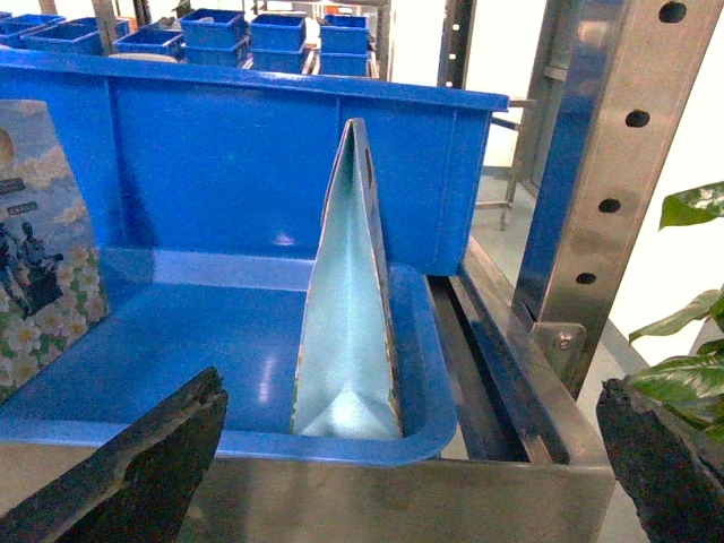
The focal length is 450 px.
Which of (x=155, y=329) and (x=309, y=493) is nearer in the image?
(x=309, y=493)

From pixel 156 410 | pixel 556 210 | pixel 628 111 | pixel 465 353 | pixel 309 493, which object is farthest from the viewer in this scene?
pixel 465 353

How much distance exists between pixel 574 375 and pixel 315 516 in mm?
225

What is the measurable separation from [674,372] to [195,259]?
97.2cm

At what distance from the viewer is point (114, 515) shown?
0.064 meters

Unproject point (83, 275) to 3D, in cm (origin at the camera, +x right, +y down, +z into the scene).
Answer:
(-21.2, -0.5, 32.6)

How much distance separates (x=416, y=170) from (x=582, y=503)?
0.280 meters

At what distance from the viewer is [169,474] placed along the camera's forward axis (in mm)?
77

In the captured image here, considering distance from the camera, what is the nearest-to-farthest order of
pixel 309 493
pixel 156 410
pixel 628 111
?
pixel 156 410 → pixel 309 493 → pixel 628 111

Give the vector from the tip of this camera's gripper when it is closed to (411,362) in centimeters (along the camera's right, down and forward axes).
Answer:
(1.4, 2.9, 19.0)

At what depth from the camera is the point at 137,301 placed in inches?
14.79

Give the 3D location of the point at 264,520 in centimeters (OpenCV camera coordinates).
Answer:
(-5.0, 10.8, 20.3)

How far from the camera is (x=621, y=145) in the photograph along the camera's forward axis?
0.254 meters

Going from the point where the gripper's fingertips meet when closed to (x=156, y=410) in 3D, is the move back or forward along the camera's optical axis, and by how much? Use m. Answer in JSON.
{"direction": "back", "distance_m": 0.020}

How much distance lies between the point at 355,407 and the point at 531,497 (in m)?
0.092

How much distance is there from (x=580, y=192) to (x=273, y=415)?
0.221 m

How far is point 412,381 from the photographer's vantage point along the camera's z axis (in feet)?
0.899

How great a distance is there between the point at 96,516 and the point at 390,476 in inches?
5.83

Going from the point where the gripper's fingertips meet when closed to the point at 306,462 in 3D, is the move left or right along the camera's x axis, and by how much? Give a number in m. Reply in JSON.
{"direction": "left", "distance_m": 0.038}

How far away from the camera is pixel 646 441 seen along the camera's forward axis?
0.084 meters

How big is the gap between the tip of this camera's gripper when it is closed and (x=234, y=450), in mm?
117

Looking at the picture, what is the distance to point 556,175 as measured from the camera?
0.290m

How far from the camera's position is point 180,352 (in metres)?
0.306

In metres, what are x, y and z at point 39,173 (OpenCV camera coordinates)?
(-0.216, -0.070, 0.288)

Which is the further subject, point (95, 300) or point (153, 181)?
point (153, 181)

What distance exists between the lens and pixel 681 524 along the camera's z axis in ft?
0.253

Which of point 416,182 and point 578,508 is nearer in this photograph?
point 578,508
